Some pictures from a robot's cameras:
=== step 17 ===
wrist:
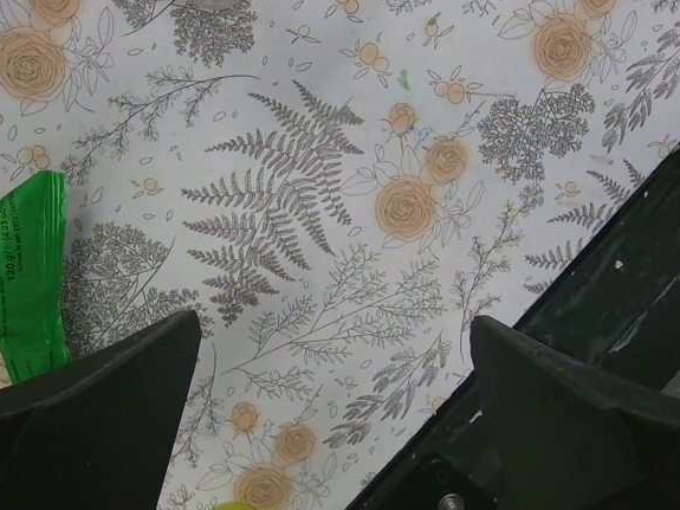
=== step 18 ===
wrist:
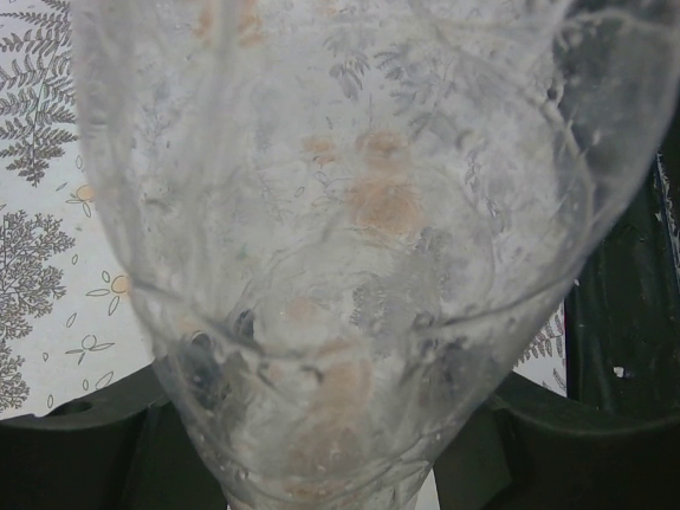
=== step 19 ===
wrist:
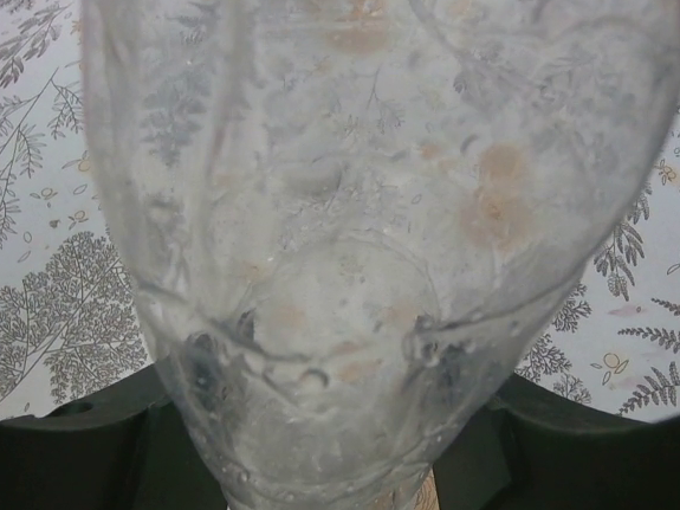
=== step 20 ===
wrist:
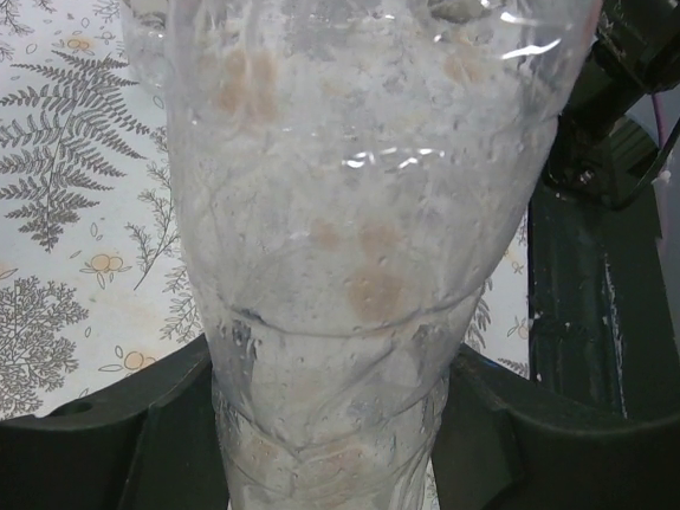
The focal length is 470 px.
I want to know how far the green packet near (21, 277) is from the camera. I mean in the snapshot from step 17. ~8.7 inches
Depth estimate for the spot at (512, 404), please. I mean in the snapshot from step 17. ~4.5 inches
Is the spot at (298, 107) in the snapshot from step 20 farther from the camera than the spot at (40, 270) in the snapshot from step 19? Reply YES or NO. NO
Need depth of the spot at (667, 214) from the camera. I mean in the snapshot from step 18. ~11.4 inches
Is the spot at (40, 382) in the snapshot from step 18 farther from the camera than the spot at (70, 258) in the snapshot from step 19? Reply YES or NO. NO
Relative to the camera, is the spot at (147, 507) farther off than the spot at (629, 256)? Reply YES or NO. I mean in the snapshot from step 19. NO
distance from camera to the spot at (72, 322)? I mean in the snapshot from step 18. ~8.6 inches
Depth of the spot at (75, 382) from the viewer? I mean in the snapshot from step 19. ~8.6 inches
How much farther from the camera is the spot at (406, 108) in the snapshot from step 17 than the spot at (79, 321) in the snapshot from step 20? 2.2 inches
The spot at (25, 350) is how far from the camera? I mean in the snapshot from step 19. ~8.9 inches
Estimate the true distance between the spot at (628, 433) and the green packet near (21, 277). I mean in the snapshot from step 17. ~9.9 inches
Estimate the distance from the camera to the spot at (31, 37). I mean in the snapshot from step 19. ~13.0 inches
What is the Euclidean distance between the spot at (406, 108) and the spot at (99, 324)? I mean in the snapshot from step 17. ~9.3 inches
